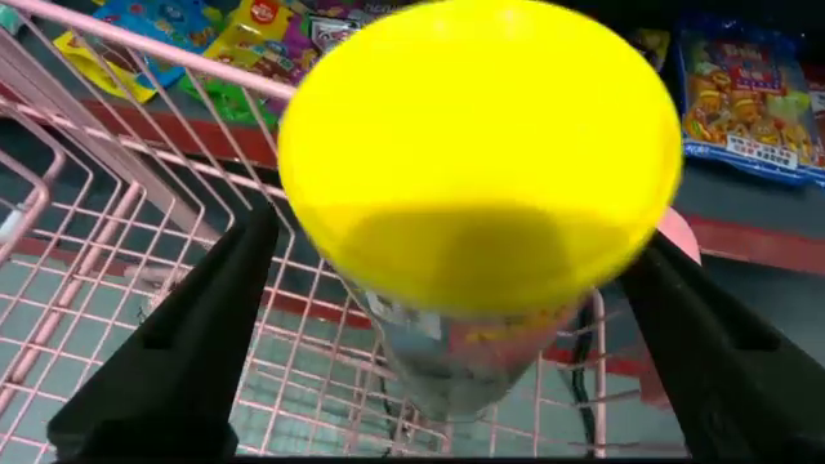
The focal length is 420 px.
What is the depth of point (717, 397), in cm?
7.7
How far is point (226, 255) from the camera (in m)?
0.100
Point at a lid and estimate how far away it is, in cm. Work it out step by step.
Position in the image: (477, 154)
Edges: (277, 159), (681, 159)
Size in pixels = 681 − 277 = 404 px
Physical size ≈ 6.5 cm
Depth = focal length × physical size / size in pixels = 420 × 6.5 / 404 = 6.8 cm
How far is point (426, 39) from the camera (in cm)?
7.5
